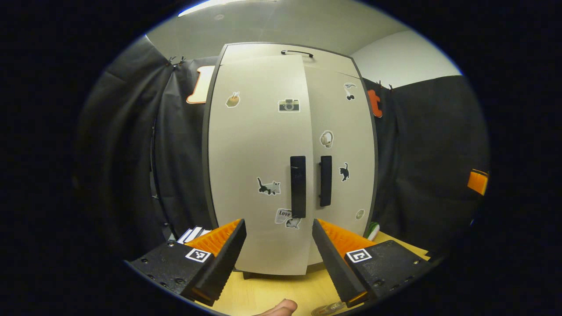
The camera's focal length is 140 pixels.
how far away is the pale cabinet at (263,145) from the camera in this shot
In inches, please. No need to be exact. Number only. 13
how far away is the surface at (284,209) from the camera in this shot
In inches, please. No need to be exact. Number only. 13
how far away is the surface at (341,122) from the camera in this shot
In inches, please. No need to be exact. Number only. 15
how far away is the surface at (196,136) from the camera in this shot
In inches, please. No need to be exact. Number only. 24
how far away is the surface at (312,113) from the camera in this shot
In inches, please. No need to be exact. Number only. 15
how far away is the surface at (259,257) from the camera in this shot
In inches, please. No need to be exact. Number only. 13
